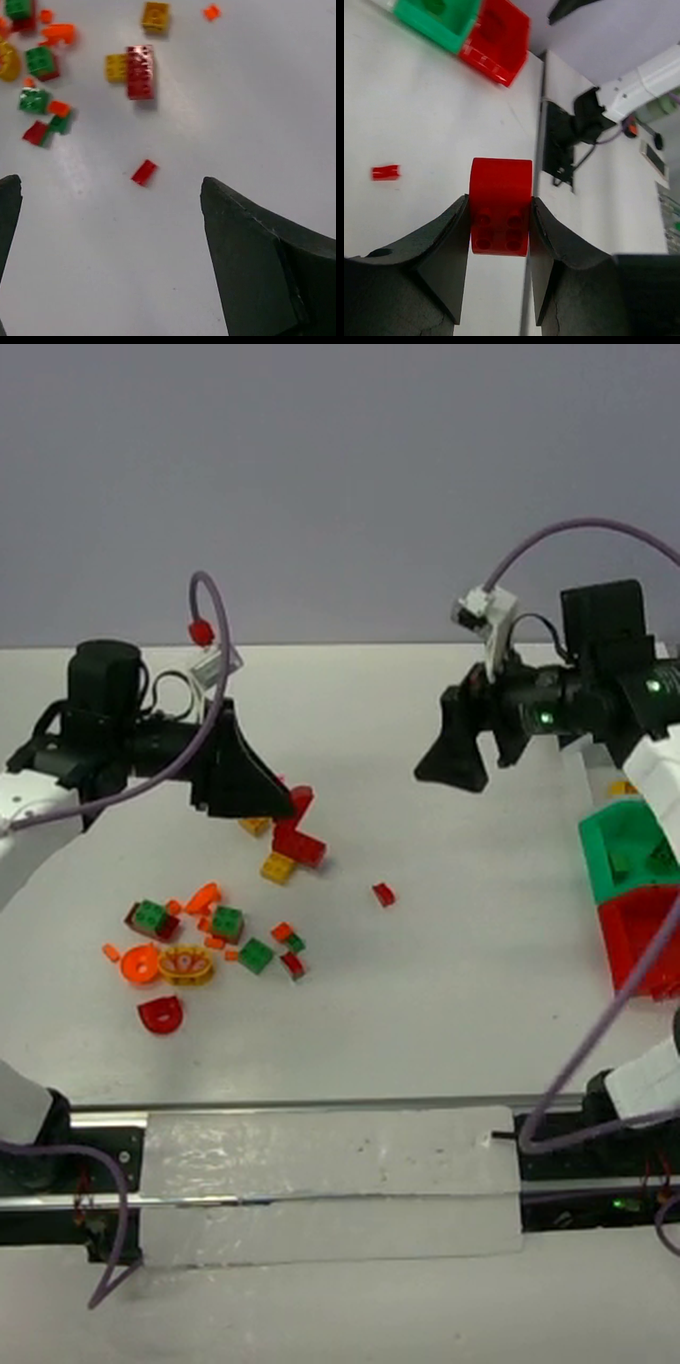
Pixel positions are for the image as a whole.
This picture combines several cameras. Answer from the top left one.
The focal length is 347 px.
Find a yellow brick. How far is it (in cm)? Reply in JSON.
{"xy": [155, 17], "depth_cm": 44.7}
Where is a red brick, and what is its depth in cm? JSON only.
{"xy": [140, 70], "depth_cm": 41.6}
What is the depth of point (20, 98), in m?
0.464
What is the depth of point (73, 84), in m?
0.472
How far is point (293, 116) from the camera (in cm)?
40.4
